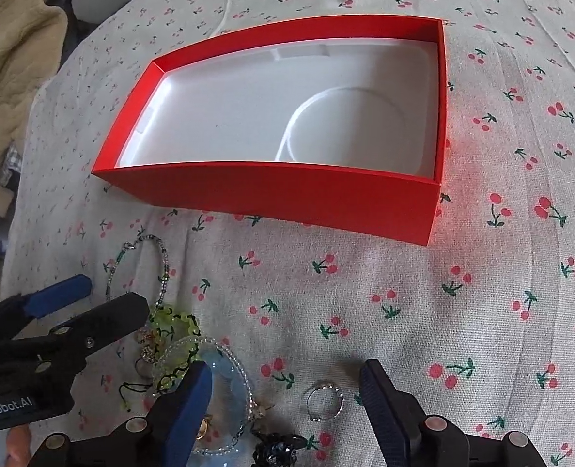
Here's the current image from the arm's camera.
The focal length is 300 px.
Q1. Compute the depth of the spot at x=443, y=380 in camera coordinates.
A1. about 4 inches

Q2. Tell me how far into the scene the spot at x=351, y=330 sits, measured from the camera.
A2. about 5 inches

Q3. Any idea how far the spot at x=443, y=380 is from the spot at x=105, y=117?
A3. about 15 inches

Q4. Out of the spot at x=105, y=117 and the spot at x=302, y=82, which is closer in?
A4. the spot at x=302, y=82

